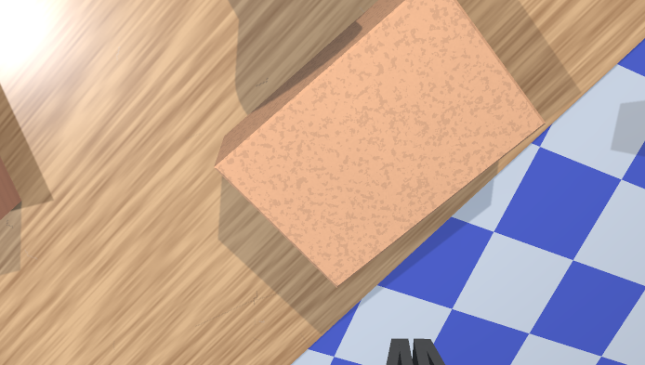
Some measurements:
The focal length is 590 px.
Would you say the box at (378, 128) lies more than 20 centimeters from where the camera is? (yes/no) no
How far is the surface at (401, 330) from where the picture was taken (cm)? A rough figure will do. Maybe 23 centimeters.
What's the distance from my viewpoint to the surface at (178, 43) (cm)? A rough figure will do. Close to 18 centimeters.
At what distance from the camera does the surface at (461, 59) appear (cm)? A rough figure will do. About 16 centimeters from the camera.
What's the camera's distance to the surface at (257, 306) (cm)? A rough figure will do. 22 centimeters from the camera.
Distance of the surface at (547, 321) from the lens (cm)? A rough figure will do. It's about 23 centimeters away.
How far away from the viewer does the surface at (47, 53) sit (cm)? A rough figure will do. Looks like 18 centimeters.
